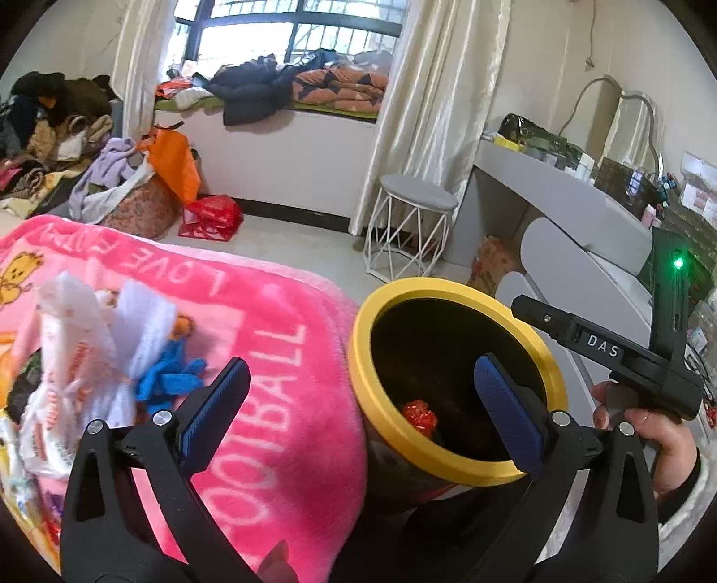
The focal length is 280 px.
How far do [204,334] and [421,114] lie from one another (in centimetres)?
126.4

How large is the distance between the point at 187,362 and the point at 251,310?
0.302 ft

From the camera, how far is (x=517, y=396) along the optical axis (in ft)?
0.246

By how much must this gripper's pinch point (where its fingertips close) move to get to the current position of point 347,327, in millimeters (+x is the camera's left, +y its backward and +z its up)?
(12, -190, -14)

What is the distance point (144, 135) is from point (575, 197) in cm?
195.0

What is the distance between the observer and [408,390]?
0.446 m

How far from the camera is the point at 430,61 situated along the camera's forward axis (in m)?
0.900

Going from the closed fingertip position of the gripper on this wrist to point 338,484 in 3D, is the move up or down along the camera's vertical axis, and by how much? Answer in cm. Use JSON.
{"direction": "down", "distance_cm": 11.9}

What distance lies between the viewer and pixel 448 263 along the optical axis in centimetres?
155.5

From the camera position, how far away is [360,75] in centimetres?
107.4

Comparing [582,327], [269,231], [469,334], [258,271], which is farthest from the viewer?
[269,231]

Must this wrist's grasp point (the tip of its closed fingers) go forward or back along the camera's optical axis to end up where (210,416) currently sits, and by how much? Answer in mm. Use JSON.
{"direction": "back", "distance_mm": 60}

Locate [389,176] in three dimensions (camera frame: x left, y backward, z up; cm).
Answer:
(-13.9, -117.7, 49.4)

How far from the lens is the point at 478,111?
1.046 m

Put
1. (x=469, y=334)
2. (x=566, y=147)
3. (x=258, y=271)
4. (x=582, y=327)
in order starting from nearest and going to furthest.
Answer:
(x=582, y=327)
(x=258, y=271)
(x=469, y=334)
(x=566, y=147)

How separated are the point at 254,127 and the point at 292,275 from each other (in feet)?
4.243

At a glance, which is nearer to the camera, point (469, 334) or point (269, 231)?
point (469, 334)

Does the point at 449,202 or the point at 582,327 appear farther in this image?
the point at 449,202

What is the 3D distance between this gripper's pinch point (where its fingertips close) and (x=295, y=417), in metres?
0.121

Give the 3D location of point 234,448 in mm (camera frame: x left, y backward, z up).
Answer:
(94, -168, -124)

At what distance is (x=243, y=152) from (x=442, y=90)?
1085mm

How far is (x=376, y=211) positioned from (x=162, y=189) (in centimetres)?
109.2

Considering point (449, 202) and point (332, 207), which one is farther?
point (332, 207)

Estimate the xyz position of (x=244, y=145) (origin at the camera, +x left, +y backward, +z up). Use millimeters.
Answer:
(624, -1289, 766)

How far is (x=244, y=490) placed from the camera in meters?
0.143

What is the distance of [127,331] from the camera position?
16.0cm

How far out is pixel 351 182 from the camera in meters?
1.399
